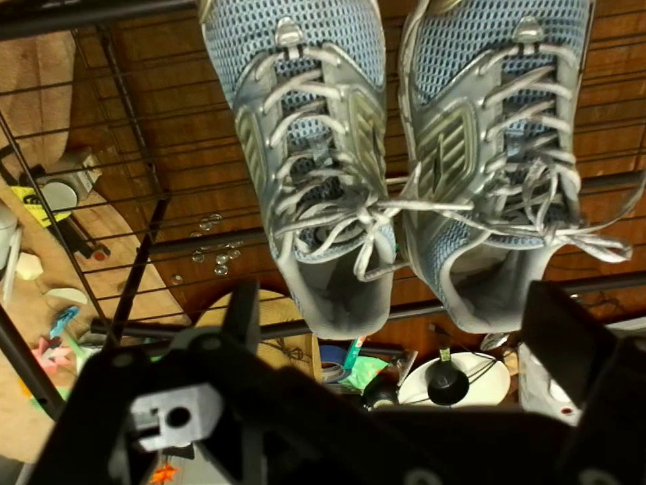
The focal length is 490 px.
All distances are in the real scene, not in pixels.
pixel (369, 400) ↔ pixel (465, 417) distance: 0.91 metres
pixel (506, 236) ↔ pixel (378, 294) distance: 0.09 metres
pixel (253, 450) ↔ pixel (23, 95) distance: 0.66 metres
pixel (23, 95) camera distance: 0.60 metres
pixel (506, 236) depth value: 0.28 metres
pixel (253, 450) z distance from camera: 0.10 metres
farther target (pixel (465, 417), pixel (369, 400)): pixel (369, 400)
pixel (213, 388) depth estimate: 0.10 metres
